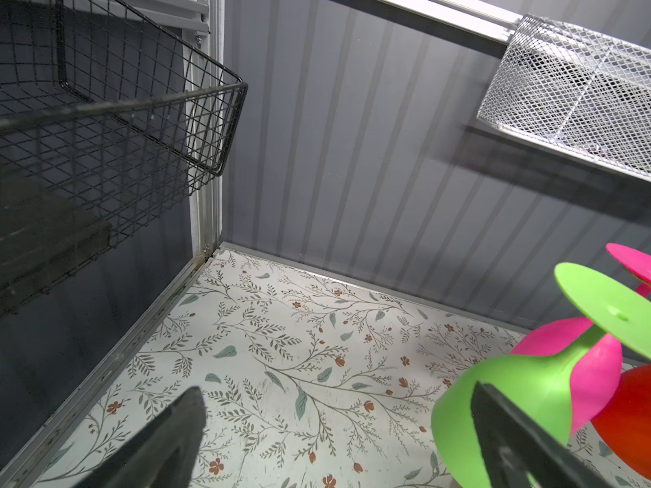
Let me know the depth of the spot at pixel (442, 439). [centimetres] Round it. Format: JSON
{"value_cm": 21}
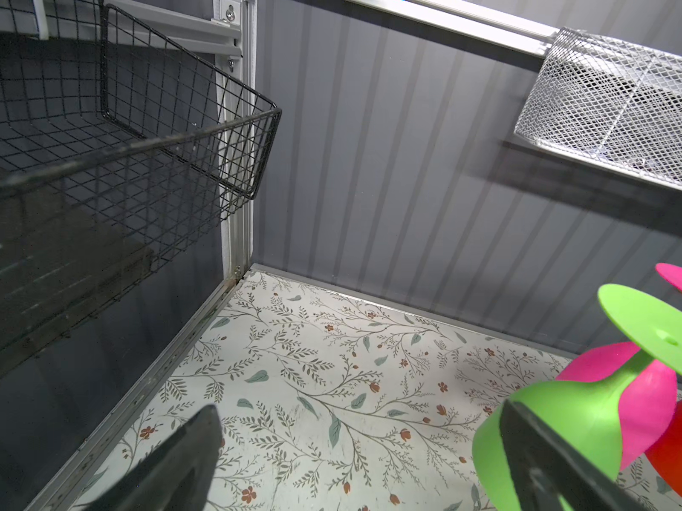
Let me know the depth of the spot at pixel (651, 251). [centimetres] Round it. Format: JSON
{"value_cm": 47}
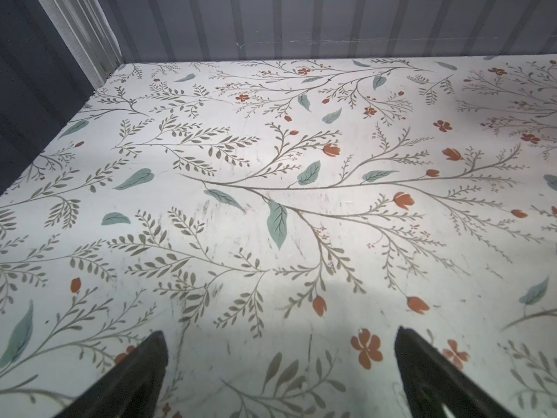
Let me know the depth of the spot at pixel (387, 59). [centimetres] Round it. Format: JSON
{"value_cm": 31}
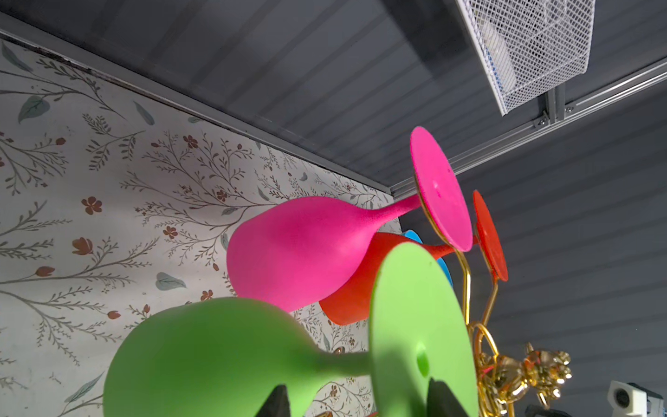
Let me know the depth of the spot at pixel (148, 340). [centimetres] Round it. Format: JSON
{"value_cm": 16}
